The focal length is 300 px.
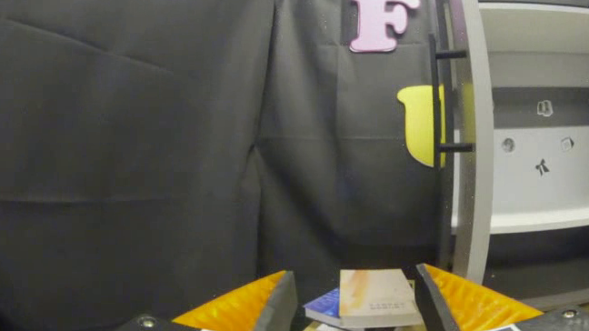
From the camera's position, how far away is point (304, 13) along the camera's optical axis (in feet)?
3.569

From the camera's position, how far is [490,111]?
0.637ft

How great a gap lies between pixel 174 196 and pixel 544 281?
38.19 inches

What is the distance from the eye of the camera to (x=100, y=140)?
1.923 ft

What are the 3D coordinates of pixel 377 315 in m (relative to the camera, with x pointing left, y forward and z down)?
(-0.161, 0.546, 0.385)

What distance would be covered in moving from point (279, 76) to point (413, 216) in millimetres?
762

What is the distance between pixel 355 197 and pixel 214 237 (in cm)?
49.7

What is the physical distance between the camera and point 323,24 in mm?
1061

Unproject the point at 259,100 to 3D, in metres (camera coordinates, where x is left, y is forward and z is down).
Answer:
(0.138, 1.079, -0.276)

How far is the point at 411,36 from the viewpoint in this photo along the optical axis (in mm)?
927

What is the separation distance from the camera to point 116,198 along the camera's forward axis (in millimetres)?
623

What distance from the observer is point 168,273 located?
725 millimetres

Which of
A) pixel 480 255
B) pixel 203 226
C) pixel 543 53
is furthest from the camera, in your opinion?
pixel 203 226

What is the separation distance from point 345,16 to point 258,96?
1.710ft

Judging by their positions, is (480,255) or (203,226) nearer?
(480,255)

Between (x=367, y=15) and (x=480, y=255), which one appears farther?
(x=367, y=15)

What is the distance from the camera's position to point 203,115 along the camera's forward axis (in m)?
0.861

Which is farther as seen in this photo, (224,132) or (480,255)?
(224,132)

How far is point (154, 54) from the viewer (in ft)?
2.266

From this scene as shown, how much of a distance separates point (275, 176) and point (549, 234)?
90.3cm

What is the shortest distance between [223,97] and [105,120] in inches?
16.82

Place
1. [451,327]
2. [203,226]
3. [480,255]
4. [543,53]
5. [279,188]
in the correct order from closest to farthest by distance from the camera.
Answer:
[451,327], [480,255], [543,53], [203,226], [279,188]

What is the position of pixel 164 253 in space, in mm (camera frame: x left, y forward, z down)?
(367, 727, 284)
